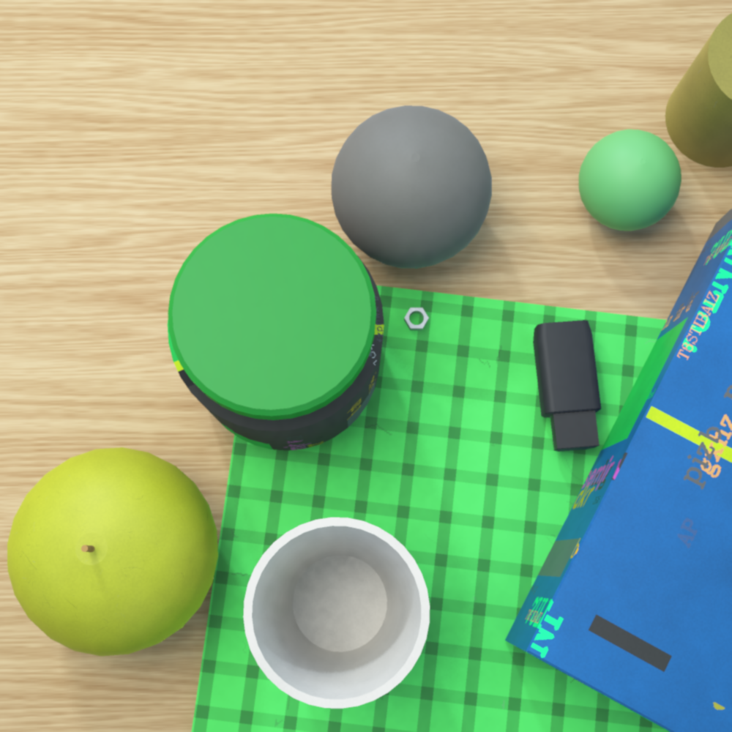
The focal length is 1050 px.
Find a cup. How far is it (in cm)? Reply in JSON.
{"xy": [336, 613], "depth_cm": 45.6}
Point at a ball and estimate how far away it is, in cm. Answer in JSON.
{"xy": [629, 180], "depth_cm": 45.4}
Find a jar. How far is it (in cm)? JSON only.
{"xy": [277, 330], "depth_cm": 38.5}
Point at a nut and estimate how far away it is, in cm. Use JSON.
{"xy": [419, 312], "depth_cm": 48.1}
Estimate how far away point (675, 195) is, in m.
0.464
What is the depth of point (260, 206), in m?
0.496
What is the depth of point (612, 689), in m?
0.397
